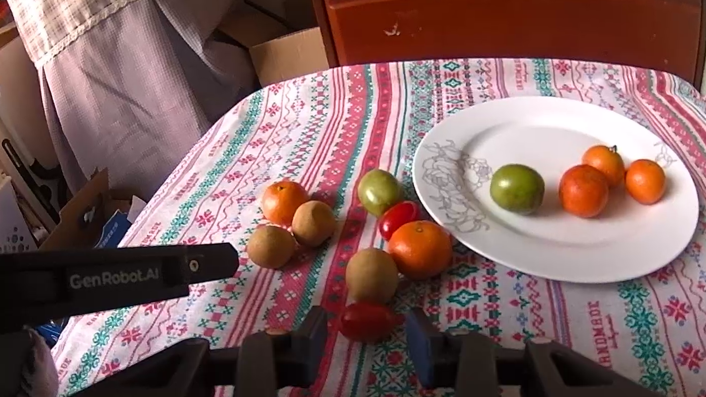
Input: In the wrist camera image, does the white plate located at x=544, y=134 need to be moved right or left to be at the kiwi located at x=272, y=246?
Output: left
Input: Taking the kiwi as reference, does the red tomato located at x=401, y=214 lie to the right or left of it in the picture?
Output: right
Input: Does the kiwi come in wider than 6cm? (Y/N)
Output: N.
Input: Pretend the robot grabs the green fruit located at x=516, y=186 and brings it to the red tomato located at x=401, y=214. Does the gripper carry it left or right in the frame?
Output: left
